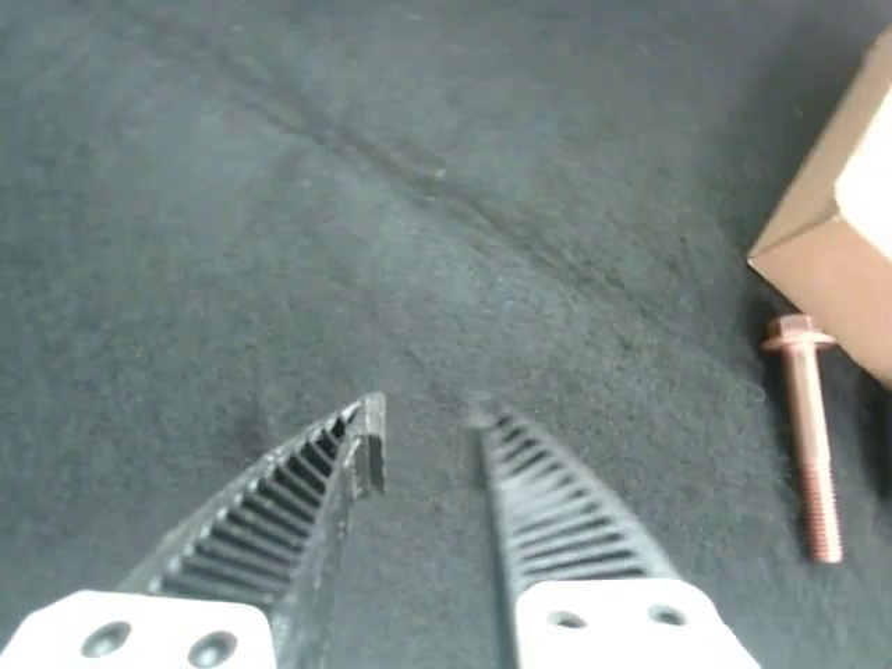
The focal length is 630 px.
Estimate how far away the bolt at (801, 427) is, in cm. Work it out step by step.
Real size ≈ 6.2 cm
Edge pixels: (797, 315), (805, 525)
Size in the image = √((805 − 797)² + (525 − 315)²) = 210 px
Depth = focal length × real size / size in the image = 630 × 6.2 / 210 = 18.6 cm
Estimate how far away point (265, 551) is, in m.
0.09
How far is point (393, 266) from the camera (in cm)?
17.5
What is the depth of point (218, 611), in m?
0.07
